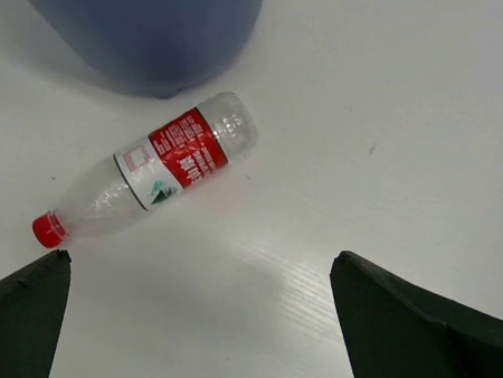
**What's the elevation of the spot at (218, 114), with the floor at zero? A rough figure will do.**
56 mm

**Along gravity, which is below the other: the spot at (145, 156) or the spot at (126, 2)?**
the spot at (145, 156)

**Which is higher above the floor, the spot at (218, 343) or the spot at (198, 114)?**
the spot at (198, 114)

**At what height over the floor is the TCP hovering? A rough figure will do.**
285 mm

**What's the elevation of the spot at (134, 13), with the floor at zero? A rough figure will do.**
171 mm

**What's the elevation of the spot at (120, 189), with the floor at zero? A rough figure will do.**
55 mm

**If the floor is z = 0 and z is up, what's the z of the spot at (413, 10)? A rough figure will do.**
0 mm

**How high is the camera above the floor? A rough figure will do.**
435 mm

